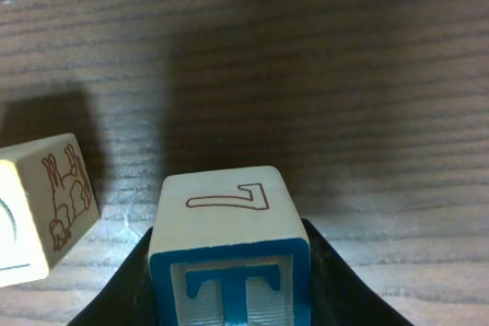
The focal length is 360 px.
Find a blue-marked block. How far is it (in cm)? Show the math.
Location: (229, 255)
Opposite edges: (150, 246), (309, 246)
Size in pixels = 309 - 150 = 159 px
True size: about 3.2 cm
Depth = focal length * true size / size in pixels = 360 * 3.2 / 159 = 7.2 cm
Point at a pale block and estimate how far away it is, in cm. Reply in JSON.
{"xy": [2, 209], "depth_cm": 8.0}
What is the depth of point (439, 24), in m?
0.096
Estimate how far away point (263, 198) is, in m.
0.083
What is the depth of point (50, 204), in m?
0.088
